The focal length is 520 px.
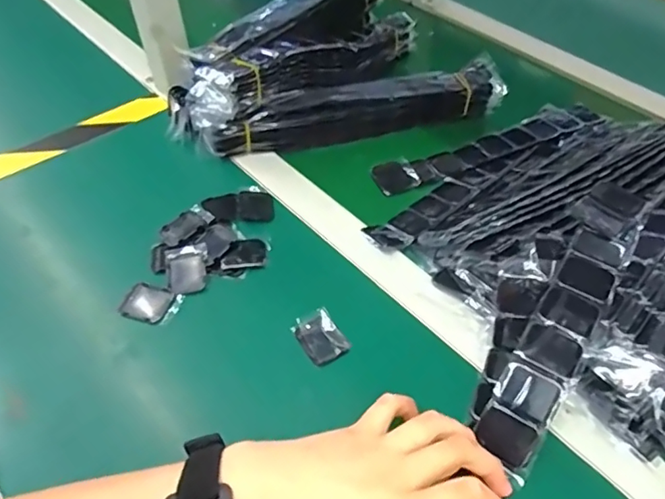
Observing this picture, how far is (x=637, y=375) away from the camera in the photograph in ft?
1.127

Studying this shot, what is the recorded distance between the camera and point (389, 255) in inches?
18.74

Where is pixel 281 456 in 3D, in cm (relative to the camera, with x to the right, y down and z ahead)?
(-2.9, 12.0, 30.3)

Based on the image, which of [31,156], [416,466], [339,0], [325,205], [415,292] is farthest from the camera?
[339,0]

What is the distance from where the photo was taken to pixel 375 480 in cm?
29.6

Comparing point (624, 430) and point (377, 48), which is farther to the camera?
point (377, 48)

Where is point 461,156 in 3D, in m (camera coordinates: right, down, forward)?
(0.144, -0.104, 0.574)

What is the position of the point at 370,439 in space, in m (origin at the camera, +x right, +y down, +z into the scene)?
(0.024, 0.119, 0.324)

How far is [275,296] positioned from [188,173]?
0.288 m

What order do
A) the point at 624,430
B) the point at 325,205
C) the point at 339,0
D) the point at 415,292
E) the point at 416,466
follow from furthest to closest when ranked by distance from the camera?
the point at 339,0 > the point at 325,205 > the point at 415,292 > the point at 624,430 > the point at 416,466

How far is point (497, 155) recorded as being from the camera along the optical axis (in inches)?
22.34

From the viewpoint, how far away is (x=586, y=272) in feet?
1.237

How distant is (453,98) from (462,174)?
0.357ft

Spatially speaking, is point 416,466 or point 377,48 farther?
point 377,48

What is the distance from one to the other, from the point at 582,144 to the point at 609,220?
0.203 metres

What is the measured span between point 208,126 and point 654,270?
0.425 m

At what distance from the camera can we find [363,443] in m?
0.320

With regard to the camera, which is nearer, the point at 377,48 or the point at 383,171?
the point at 383,171

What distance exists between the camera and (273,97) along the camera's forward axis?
0.555m

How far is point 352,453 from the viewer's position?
31.1 cm

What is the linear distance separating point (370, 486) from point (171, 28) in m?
0.495

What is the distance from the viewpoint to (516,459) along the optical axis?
339 millimetres

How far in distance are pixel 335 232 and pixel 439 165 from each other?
157 mm
